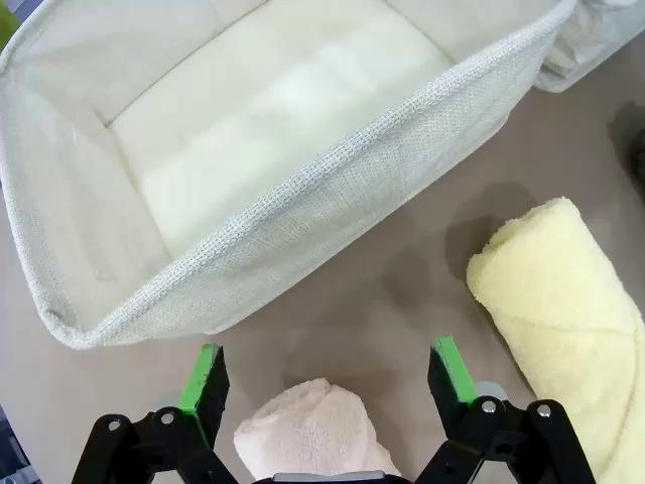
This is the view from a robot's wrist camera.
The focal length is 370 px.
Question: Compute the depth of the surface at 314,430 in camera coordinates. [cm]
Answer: Roughly 16.8 centimetres.

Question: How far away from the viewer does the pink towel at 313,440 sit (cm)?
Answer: 16.4 centimetres.

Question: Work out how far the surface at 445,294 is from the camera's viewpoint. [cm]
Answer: I'd estimate 23.2 centimetres.

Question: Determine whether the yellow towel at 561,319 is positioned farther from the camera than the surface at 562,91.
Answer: nope

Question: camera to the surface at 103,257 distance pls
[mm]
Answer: 179 millimetres or so.

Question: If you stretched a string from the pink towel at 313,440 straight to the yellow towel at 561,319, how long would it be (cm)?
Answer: Straight line: 14.2 centimetres.

